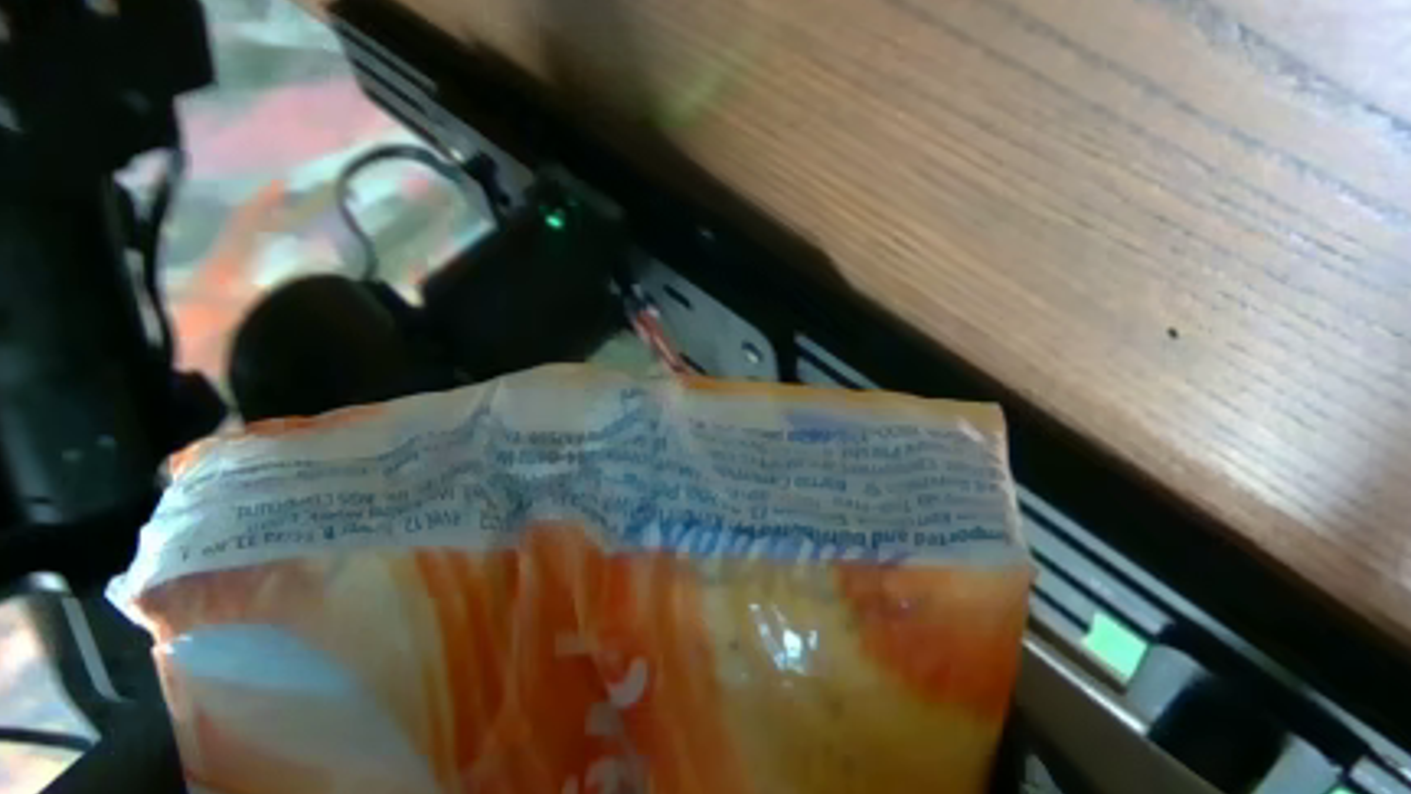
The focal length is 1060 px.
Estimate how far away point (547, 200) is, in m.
0.39
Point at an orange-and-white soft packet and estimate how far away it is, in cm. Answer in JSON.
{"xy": [579, 612], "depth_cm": 6.7}
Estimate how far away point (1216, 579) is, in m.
0.26
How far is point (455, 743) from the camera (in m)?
0.07
